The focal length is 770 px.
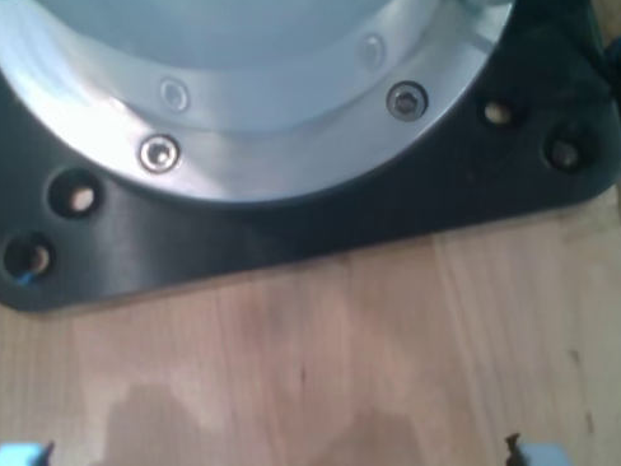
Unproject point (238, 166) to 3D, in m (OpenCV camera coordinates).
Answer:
(-0.015, -0.014, 0.157)

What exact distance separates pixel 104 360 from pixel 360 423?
0.194 ft

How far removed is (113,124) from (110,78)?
3.9 cm

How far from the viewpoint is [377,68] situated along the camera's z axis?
0.394ft

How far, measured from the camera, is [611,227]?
175 mm

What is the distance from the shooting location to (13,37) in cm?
16.8

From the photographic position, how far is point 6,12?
6.70 inches

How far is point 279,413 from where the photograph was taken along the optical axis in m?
0.171

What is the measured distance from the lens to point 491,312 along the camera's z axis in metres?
0.173

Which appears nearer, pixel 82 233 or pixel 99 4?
pixel 99 4

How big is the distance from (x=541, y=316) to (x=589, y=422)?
0.080ft

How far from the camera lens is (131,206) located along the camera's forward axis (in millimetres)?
175

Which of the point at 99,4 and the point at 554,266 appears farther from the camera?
the point at 554,266

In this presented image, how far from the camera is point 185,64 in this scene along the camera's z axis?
0.106 m

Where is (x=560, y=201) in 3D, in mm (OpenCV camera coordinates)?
(54, -7, 171)

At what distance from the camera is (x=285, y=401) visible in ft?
0.562

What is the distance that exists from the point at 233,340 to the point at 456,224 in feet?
0.183

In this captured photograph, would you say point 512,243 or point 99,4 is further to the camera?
point 512,243

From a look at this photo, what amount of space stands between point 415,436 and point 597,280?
0.053m

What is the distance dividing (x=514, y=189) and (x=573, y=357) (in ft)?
0.127

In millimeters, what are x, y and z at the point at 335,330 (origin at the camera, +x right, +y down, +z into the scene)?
(6, 22, 173)
